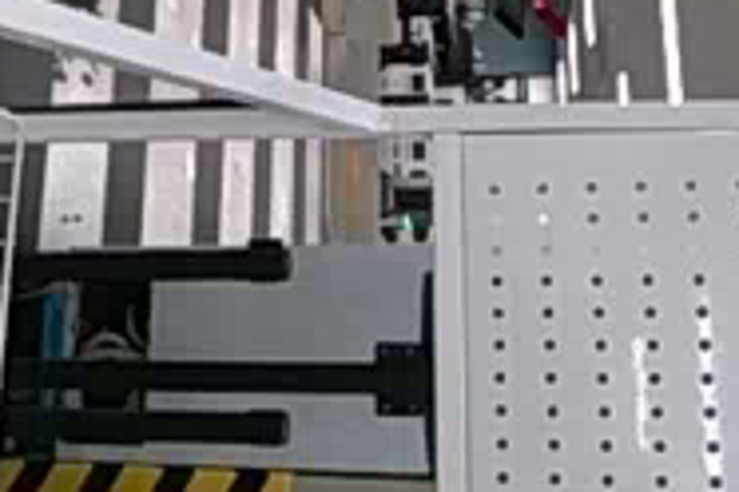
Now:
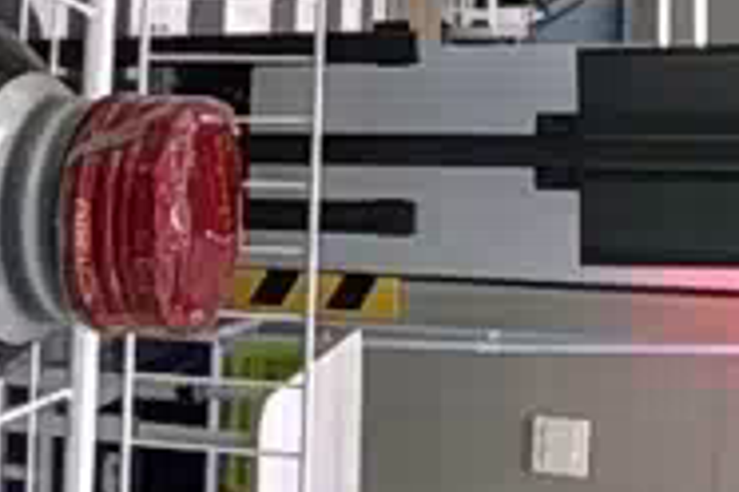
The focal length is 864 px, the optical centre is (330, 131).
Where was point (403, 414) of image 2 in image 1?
out of view
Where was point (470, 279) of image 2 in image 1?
[360, 474]
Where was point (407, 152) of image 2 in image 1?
[260, 380]
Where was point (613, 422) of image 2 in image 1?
out of view
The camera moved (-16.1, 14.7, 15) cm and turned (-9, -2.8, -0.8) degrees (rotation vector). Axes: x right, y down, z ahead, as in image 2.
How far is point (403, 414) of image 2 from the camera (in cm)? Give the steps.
Same point in image 1: out of view, so can't triangulate
Depth: about 197.2 cm
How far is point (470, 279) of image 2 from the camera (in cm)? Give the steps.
Same point in image 1: (360, 474)
Lens distortion: small
Without the rotation = (360, 474) rotated by (9, 2.8, 0.8) degrees = (396, 326)
Parallax in x = 396 - 470 = -74 px
Pixels from centre = 396 - 330 = 66 px
Depth = (focal length * move right - pixels from centre * move ahead) / parallax = (864 * (-16.1) - 66 * 15) / (-74) = (-13910.4 - 990) / (-74) = -14900.4 / (-74) = 201.4 cm
